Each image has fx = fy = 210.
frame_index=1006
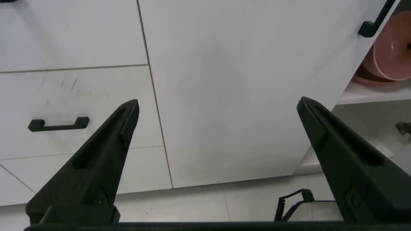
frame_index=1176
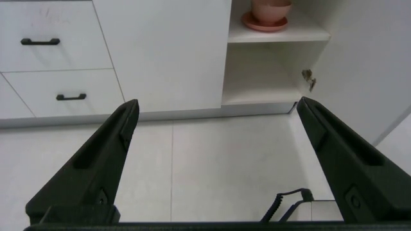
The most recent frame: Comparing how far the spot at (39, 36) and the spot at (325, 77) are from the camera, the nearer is the spot at (39, 36).
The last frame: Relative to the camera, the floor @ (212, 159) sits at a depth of 83.4 centimeters.
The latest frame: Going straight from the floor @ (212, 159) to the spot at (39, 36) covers 69.4 centimeters.
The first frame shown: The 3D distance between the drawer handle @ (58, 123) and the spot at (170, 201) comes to 43.4 centimeters.
